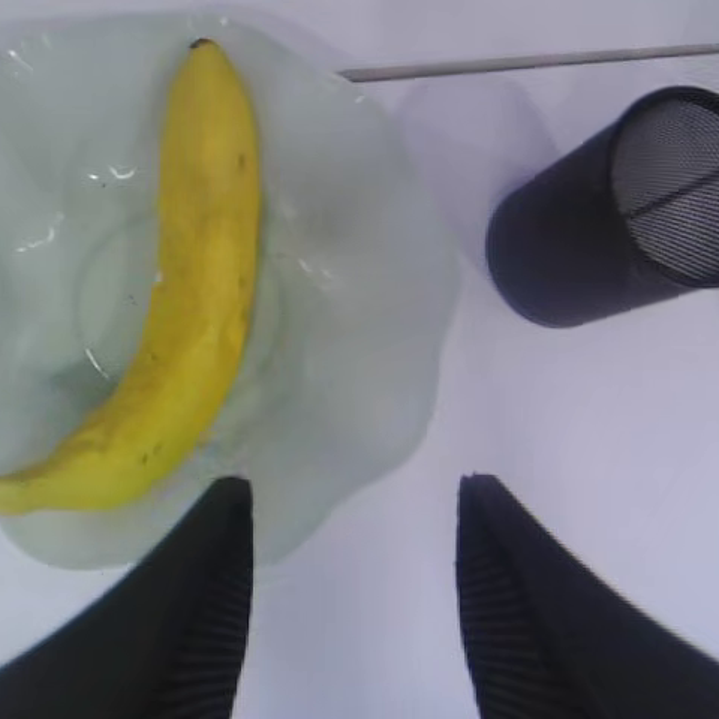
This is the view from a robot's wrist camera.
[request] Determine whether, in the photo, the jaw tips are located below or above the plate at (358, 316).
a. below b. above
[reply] a.
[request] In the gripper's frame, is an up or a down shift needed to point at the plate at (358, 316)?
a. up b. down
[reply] b.
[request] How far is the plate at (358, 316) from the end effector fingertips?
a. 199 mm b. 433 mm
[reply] a.
